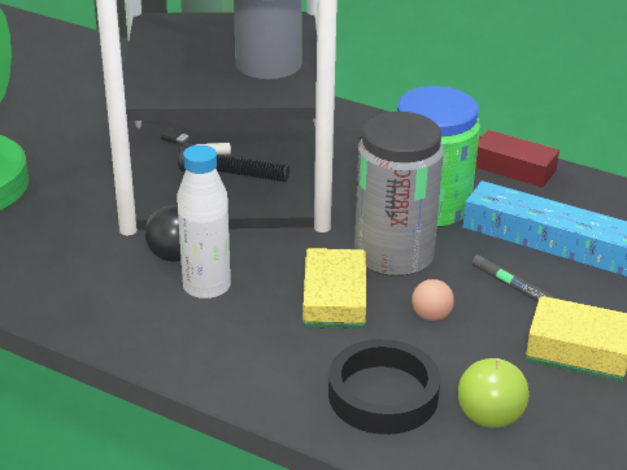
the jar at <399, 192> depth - 112.8 cm
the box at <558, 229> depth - 120.6 cm
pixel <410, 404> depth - 100.6 cm
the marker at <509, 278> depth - 117.5 cm
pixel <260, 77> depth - 122.4 cm
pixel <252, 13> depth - 118.6 cm
